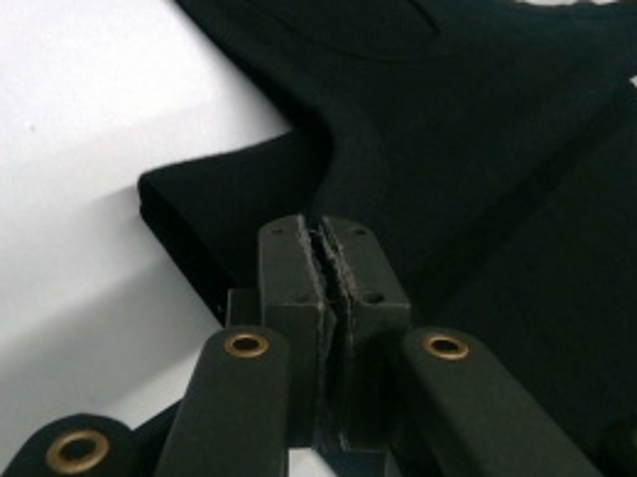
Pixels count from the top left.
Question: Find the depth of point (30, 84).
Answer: 0.181 m.

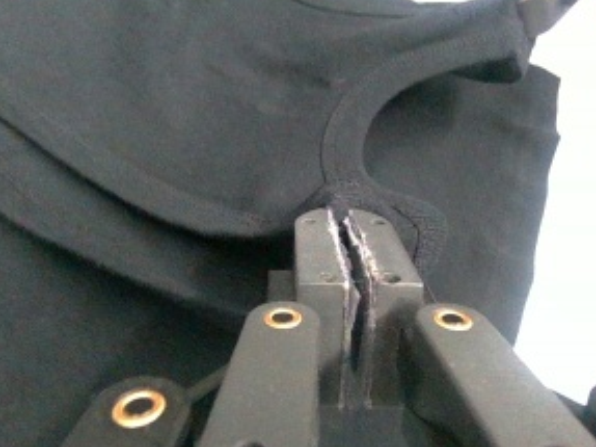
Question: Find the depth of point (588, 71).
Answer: 0.340 m.

